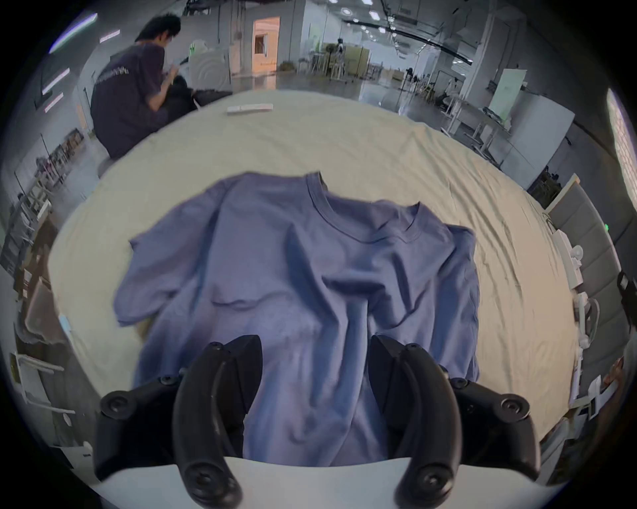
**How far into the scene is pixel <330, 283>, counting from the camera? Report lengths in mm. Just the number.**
192

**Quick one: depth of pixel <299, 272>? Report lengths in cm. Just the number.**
19.6

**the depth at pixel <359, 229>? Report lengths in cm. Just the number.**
23.8

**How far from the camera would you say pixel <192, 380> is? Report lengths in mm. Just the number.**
52

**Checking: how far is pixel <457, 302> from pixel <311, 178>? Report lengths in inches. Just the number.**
10.5

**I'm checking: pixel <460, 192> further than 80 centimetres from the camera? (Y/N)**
N

